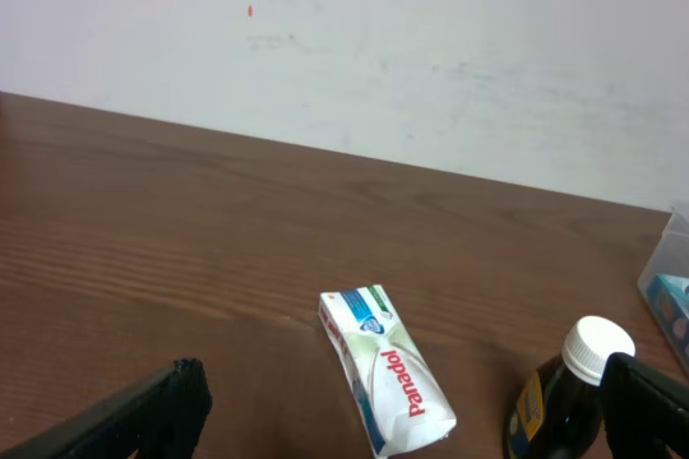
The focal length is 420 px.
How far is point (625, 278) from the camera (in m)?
0.469
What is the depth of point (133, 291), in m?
0.325
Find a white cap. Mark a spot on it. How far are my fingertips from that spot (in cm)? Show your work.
Where the fingertips would meet: at (392, 377), depth ≈ 9.5 cm
White cap: at (597, 338), depth ≈ 20.6 cm
Forward = object depth − fingertip depth = 20.6 − 9.5 = 11.1 cm
Right of the fingertips ≈ 10.2 cm
Down from the fingertips ≈ 2.0 cm
Distance = √(forward² + right² + down²) = √(11.1² + 10.2² + 2.0²) = 15.2 cm
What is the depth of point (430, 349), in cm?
32.9
